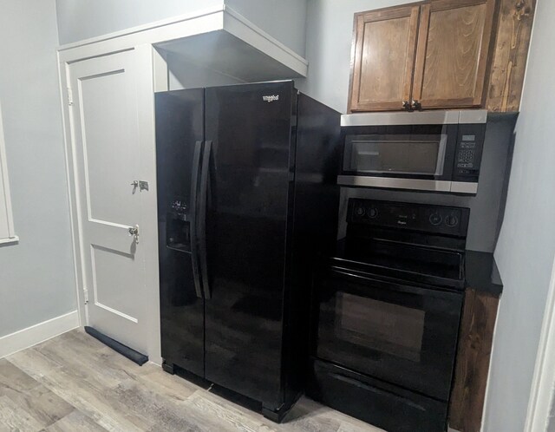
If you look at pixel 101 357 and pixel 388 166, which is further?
pixel 101 357

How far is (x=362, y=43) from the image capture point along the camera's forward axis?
1841mm

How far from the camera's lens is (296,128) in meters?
1.45

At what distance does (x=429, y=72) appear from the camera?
65.8 inches

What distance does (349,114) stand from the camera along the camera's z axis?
1.90 metres

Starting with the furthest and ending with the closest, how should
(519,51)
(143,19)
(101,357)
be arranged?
(101,357), (143,19), (519,51)

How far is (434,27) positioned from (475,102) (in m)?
0.47

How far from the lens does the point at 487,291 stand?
1391 millimetres

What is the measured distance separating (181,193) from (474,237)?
1800mm

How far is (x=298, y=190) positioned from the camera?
5.06 feet

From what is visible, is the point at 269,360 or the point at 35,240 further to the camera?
the point at 35,240

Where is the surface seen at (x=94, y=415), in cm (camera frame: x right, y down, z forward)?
(-99, 108, 168)

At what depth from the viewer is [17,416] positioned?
1.66 metres

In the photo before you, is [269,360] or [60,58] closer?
[269,360]

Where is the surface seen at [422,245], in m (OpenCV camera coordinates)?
(0.89, 0.18, 1.90)

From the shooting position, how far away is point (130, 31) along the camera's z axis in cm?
181

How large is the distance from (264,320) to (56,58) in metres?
2.32

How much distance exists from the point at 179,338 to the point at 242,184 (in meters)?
1.09

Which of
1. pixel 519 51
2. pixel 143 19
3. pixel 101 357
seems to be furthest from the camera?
pixel 101 357

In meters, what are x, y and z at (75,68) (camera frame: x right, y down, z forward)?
(-1.39, -1.01, 2.14)

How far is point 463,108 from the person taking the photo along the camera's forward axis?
1.61 metres

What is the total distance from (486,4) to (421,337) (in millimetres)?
1656

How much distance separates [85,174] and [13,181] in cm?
42
